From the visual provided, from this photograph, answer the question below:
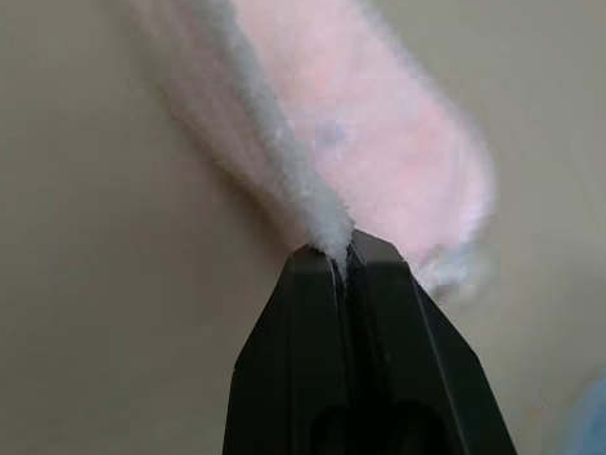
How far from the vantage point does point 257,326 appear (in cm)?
7.1

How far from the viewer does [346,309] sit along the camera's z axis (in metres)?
0.078

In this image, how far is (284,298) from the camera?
0.241 ft

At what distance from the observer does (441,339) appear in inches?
2.65

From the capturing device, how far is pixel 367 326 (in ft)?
0.225

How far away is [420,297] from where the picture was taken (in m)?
0.072
